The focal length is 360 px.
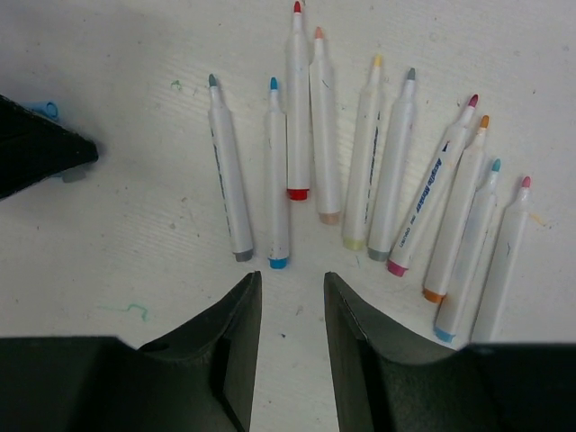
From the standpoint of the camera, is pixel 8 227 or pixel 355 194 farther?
pixel 8 227

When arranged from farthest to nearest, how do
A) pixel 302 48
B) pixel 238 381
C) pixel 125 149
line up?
pixel 125 149, pixel 302 48, pixel 238 381

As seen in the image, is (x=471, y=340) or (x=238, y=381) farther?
(x=471, y=340)

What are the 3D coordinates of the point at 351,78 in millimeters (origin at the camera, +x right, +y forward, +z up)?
(33, 205, 83)

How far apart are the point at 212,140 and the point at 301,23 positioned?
0.08m

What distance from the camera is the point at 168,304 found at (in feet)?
0.76

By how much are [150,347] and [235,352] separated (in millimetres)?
20

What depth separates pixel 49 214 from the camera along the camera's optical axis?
0.751ft

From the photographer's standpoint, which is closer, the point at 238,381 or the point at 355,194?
the point at 238,381

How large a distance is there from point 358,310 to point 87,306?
0.21m

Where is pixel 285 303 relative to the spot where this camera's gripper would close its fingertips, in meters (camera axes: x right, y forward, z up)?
(-0.005, 0.077, -0.035)

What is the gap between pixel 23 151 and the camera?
0.583 ft

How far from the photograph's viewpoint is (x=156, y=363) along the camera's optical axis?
0.04 meters

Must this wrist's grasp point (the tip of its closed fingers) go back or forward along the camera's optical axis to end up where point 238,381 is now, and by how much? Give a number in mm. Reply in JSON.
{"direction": "back", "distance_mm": 60}

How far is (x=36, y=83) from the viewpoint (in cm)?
21.8

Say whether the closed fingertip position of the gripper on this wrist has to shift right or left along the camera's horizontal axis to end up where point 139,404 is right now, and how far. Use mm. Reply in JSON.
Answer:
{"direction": "left", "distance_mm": 17}

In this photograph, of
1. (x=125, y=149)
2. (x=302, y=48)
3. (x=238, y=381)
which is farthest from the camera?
(x=125, y=149)

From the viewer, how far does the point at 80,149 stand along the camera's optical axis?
204 mm

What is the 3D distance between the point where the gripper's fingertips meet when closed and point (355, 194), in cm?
7.6

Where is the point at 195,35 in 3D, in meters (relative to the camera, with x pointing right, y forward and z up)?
(-0.059, 0.208, 0.110)

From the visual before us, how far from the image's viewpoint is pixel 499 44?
0.20m

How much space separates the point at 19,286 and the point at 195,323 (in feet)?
0.72

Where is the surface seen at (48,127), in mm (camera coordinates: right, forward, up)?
(-131, 185, 50)

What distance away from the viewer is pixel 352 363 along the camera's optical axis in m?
0.08

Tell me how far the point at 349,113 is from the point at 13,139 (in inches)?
6.93

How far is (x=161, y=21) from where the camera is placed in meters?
0.21

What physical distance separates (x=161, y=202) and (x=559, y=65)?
24.7 centimetres
